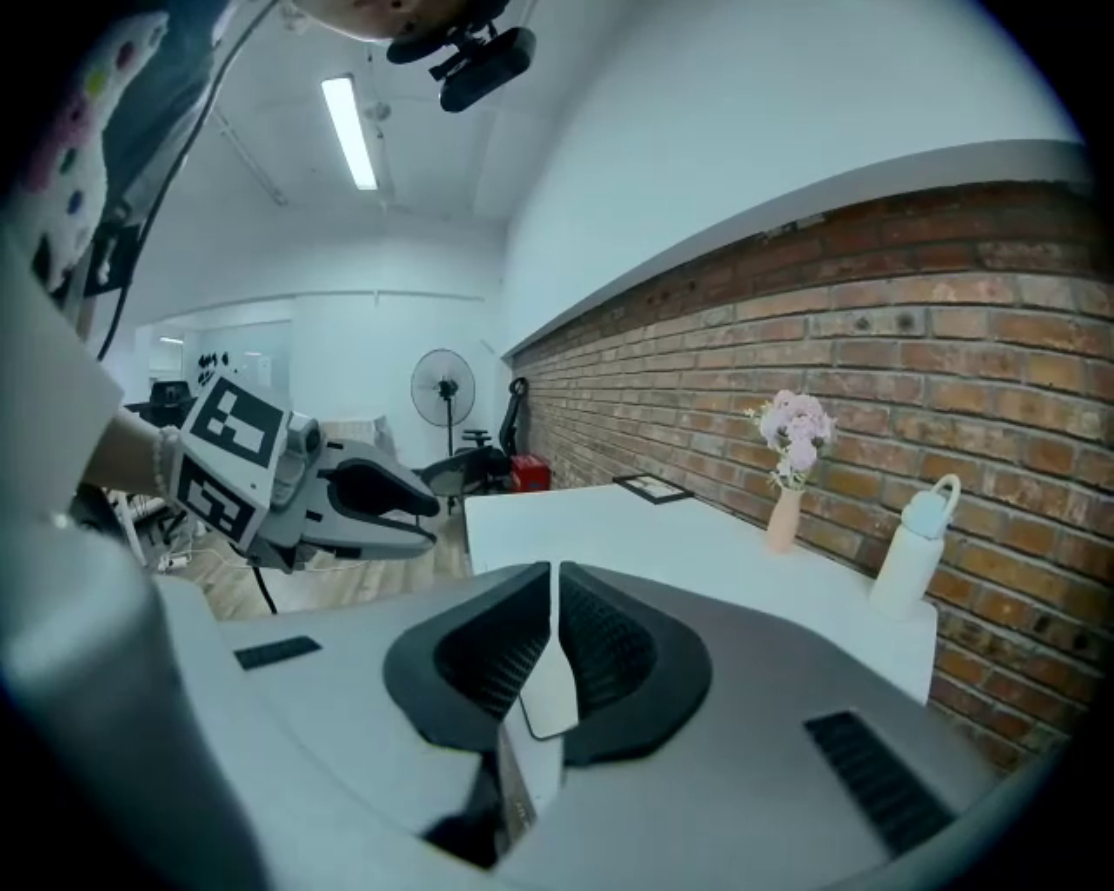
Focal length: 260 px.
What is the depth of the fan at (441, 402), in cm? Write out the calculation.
Physical size ≈ 68.3 cm
Edge pixels: (422, 417), (473, 380)
Apparent size = √((473 - 422)² + (417 - 380)²) = 63 px
Depth = focal length · physical size / apparent size = 260 · 68.3 / 63 = 281.9 cm
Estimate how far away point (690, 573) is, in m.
0.38
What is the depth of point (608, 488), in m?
0.79
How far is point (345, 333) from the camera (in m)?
2.37
